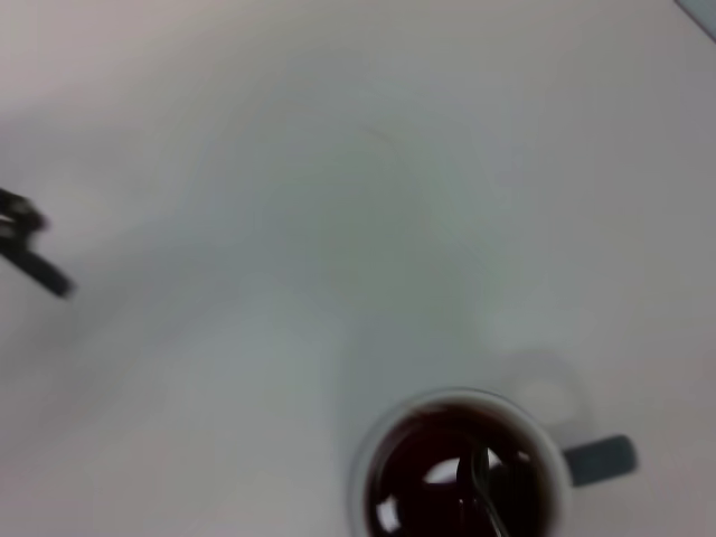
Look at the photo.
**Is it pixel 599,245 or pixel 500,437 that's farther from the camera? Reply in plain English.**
Pixel 599,245 sits farther back.

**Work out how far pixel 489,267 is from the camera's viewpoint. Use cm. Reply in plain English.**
I'd estimate 36.5 centimetres.

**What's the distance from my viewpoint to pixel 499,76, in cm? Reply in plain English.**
Approximately 40.4 centimetres.

